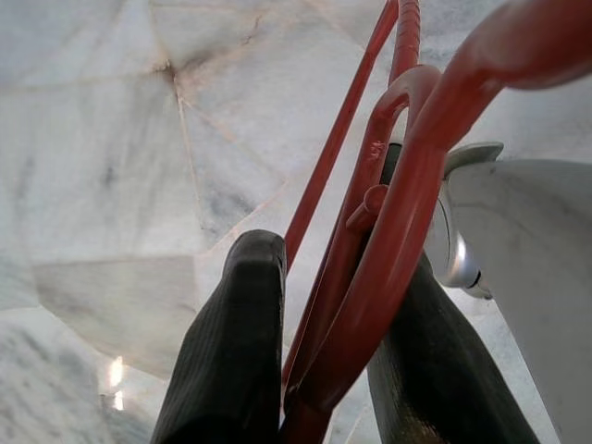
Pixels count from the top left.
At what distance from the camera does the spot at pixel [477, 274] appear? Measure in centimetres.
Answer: 27.6 centimetres
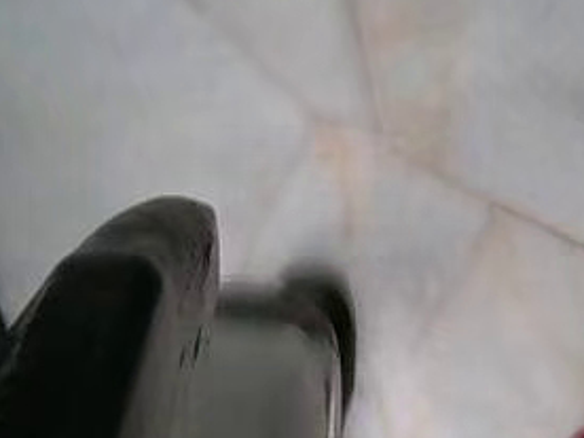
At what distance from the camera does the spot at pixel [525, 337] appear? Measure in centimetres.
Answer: 62.7 centimetres
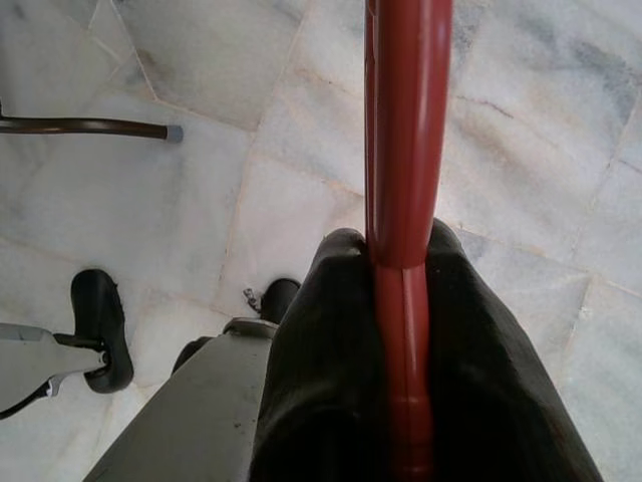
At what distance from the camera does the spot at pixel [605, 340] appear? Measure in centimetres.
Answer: 65.5 centimetres
